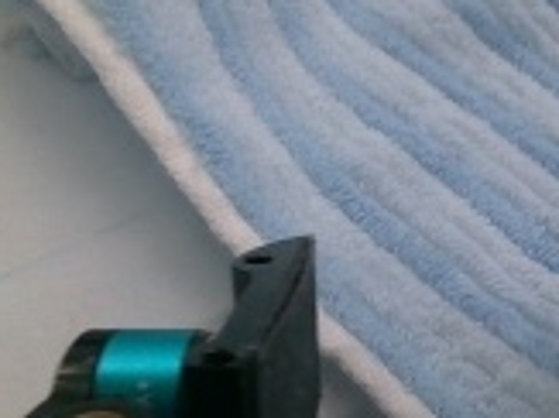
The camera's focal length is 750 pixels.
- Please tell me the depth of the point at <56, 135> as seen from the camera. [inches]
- about 5.7 in
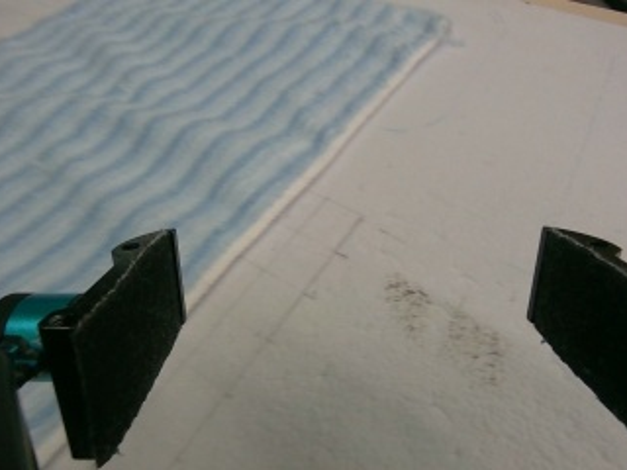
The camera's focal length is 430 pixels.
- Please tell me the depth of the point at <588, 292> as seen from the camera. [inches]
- about 3.2 in
